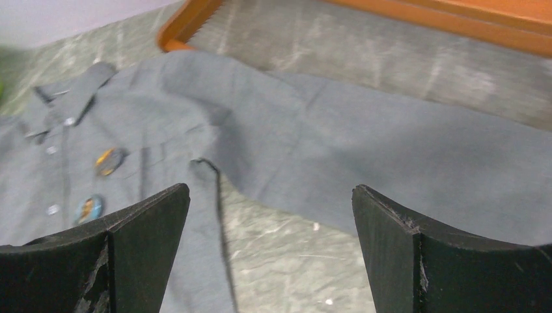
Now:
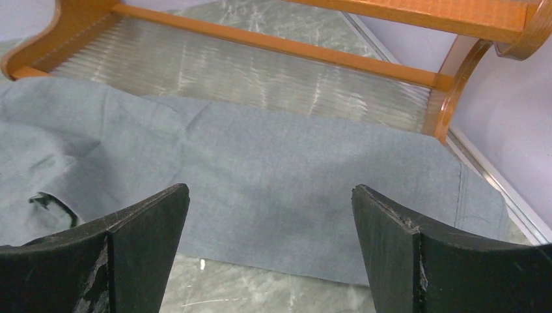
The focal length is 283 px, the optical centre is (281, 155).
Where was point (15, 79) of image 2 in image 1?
[167, 51]
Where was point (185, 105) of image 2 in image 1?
[304, 83]
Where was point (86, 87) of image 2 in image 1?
[220, 61]
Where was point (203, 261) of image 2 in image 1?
[317, 223]
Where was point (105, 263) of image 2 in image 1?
on the gripper
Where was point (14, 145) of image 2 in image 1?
[174, 112]
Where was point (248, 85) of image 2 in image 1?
[362, 59]
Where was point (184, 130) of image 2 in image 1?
[304, 109]
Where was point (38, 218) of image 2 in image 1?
[192, 170]
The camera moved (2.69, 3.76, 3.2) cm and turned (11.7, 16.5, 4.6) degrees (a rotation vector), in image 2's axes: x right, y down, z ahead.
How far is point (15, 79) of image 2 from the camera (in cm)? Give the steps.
In image 1: (167, 51)
Lens distortion: small
With the camera's turn undone = (167, 51) rotated by (-11.7, -16.5, -4.6) degrees = (59, 114)
Disparity in x = 59 - 15 = 44 px
Pixels from centre = 59 - 281 = -222 px
Depth = (focal length * move right - pixels from centre * move ahead) / disparity = (283 * 2.69 - (-222) * 3.2) / 44 = (761.27 - (-710.4)) / 44 = 1471.67 / 44 = 33.4 cm
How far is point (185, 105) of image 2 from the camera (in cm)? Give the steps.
In image 1: (304, 83)
Lens distortion: small
With the camera's turn undone = (304, 83) rotated by (-11.7, -16.5, -4.6) degrees = (218, 143)
Disparity in y = 143 - 105 = 38 px
Pixels from centre = 143 - 155 = -12 px
Depth = (focal length * move down - pixels from centre * move ahead) / disparity = (283 * 3.76 - (-12) * 3.2) / 38 = (1064.08 - (-38.4)) / 38 = 1102.48 / 38 = 29.0 cm
